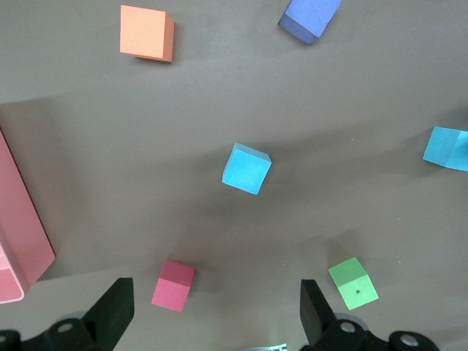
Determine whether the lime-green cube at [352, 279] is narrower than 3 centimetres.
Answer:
No
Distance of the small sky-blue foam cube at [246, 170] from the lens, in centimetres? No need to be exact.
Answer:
45 centimetres
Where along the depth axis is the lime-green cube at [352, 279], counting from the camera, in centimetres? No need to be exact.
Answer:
52 centimetres
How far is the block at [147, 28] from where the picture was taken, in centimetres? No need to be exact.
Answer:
38 centimetres
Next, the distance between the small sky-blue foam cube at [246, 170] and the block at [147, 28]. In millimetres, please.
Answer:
243 millimetres
